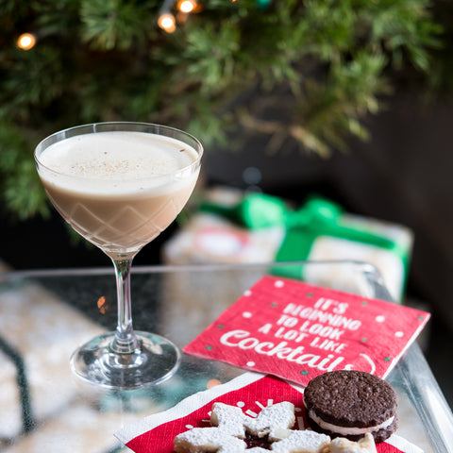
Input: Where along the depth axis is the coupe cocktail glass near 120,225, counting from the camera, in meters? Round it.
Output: approx. 0.51 meters
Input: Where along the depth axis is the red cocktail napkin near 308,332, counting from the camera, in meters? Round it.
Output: approx. 0.58 meters
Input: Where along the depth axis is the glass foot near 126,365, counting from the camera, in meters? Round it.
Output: approx. 0.56 meters
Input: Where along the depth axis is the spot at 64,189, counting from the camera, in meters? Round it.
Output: approx. 0.50 meters
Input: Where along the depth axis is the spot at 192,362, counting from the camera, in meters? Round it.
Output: approx. 0.56 meters
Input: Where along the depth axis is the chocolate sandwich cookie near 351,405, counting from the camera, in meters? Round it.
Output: approx. 0.49 meters
